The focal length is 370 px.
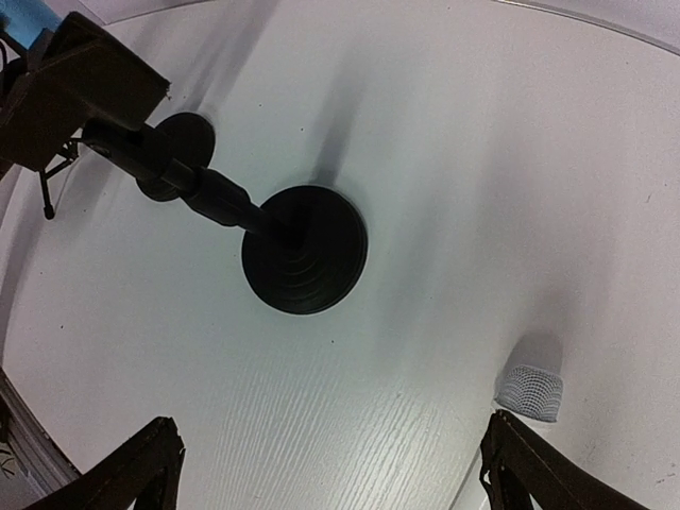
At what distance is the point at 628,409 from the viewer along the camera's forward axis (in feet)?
0.660

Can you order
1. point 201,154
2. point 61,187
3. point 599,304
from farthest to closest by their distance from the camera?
point 61,187 → point 201,154 → point 599,304

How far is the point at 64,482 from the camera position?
34.2cm

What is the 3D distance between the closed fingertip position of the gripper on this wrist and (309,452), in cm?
21.1

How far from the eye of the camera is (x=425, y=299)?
10.72 inches

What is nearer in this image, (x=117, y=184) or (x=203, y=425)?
(x=203, y=425)

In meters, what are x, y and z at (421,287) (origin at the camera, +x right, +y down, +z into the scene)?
(0.068, 0.024, 0.275)

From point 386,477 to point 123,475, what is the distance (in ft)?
0.792

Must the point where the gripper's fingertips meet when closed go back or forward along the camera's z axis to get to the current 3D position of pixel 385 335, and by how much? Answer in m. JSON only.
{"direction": "forward", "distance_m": 0.182}

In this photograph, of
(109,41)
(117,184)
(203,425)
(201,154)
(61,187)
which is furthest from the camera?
(61,187)

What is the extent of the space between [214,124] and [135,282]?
7.77 inches

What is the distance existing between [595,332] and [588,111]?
195 millimetres

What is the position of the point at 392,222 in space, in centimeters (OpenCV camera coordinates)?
(4.9, -2.7, 29.3)

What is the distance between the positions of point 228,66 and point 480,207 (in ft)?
1.111

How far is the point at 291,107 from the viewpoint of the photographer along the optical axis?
351 millimetres

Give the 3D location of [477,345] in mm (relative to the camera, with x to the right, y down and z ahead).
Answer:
(108, 67, 253)

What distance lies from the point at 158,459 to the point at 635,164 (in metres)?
0.374

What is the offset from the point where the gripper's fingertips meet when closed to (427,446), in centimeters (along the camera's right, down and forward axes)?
(7.3, 9.3, 15.3)

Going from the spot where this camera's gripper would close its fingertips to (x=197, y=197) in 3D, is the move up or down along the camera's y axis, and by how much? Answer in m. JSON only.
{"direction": "up", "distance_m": 0.081}

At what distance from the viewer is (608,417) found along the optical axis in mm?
206

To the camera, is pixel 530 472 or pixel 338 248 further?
pixel 338 248

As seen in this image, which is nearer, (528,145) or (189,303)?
(528,145)

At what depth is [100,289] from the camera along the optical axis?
0.385 m

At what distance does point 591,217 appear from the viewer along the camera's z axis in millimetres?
243

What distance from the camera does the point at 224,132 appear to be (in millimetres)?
372

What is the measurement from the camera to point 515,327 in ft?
0.808

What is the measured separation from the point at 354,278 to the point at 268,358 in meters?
0.101
